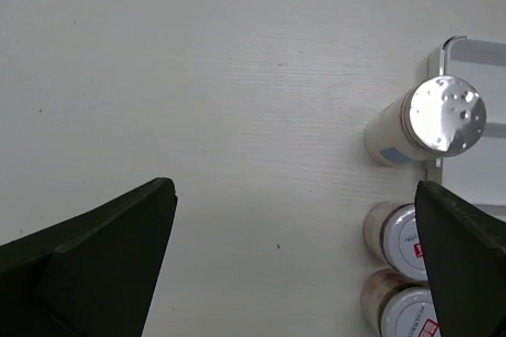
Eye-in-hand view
**Question:** Tell me the width of the short silver-lidded jar at pixel <439, 120> in the real world.
**Answer:** The short silver-lidded jar at pixel <439, 120>: about 5.1 cm.

**Question:** How much distance separates the camera from the short silver-lidded jar at pixel <439, 120>?
**Answer:** About 30.6 cm from the camera.

**Question:** Tell me the distance from the viewpoint to the bottle at pixel <391, 238>.
**Answer:** About 35.2 cm from the camera.

